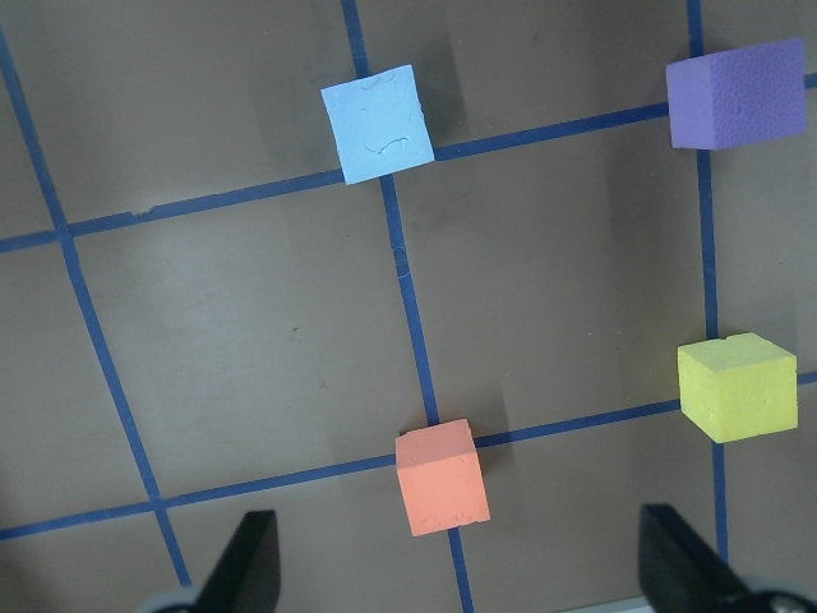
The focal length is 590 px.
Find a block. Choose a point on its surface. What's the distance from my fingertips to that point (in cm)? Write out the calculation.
Where the fingertips would meet: pixel (454, 520), depth ~ 16.0 cm
Block: pixel (742, 96), depth ~ 37.4 cm
Ahead = object depth - fingertip depth = 37.4 - 16.0 = 21.4 cm
Right of the fingertips ~ 19.8 cm
Down from the fingertips ~ -19.1 cm
Straight-line distance = sqrt(ahead**2 + right**2 + down**2) = sqrt(21.4**2 + 19.8**2 + (-19.1)**2) = 34.9 cm
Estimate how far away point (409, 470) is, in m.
0.440
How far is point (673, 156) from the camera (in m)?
0.445
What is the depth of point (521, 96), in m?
0.429
